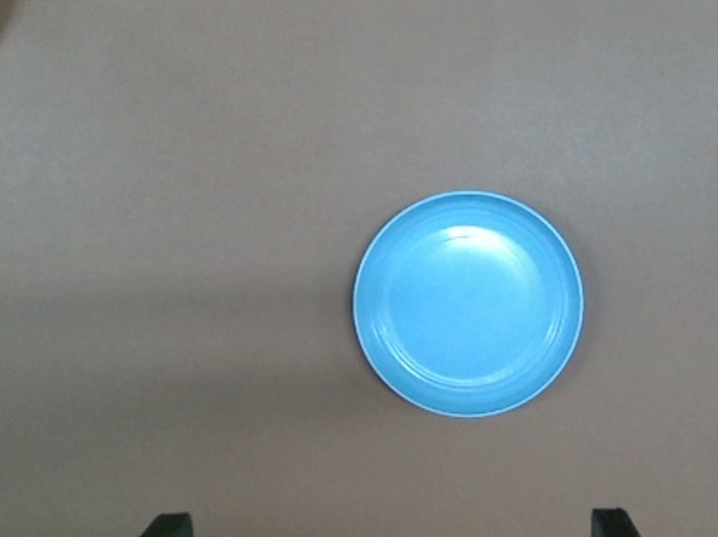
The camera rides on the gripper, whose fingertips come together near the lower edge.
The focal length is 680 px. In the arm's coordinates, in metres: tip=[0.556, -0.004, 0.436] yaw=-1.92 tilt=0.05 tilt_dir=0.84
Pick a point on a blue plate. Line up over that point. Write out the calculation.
Blue plate: at (468, 289)
Going straight down, the gripper lands at: (444, 293)
Offset right in the picture ≈ 0.021 m
Offset up in the picture ≈ 0.003 m
Picture right, in the arm's axes = (cos(yaw), sin(yaw)) = (cos(-1.92), sin(-1.92)) = (-0.342, -0.940)
Picture up, in the arm's axes = (-sin(yaw), cos(yaw)) = (0.940, -0.342)
Move = offset right × picture right + offset up × picture up = 0.021 × (-0.342, -0.940) + 0.003 × (0.940, -0.342) = (-0.004, -0.021) m
New position = tip + move = (0.556, -0.004) + (-0.004, -0.021) = (0.552, -0.025) m
Distance to move = √((-0.004)² + (-0.021)²) = 0.021 m
Lined up before moving (within 0.02 m)? 0.021 ≥ 0.02, so no
